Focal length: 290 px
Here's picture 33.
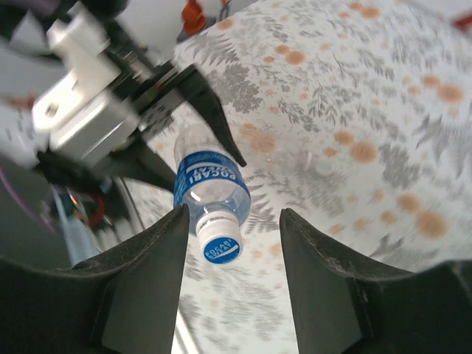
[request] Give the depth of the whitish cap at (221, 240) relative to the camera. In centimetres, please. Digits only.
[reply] 18.7
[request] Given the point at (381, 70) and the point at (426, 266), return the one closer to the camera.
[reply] point at (426, 266)
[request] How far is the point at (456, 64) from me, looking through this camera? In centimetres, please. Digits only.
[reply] 53.3
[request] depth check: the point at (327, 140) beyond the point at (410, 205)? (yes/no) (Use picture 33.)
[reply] yes
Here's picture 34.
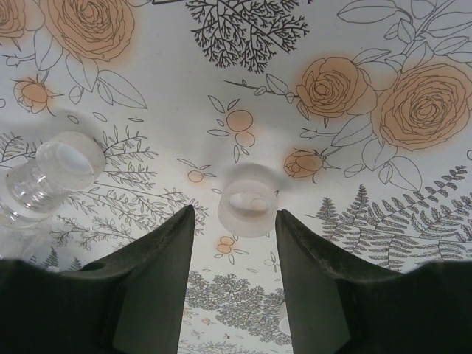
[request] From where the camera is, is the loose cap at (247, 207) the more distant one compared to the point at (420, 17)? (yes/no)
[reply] yes
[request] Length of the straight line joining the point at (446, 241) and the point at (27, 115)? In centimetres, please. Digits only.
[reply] 24.0
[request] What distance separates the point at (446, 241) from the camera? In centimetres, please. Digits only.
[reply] 16.3
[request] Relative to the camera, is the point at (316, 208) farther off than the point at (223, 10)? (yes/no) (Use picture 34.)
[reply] yes
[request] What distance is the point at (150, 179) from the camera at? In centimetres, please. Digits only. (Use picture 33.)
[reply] 25.7
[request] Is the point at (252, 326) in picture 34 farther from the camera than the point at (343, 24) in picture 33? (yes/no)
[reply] no
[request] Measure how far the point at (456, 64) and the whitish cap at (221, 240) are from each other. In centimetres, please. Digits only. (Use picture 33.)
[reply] 59.5
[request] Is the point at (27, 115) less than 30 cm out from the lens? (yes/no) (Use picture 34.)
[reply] yes
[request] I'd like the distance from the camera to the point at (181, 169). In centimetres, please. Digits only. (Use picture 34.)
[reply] 15.9
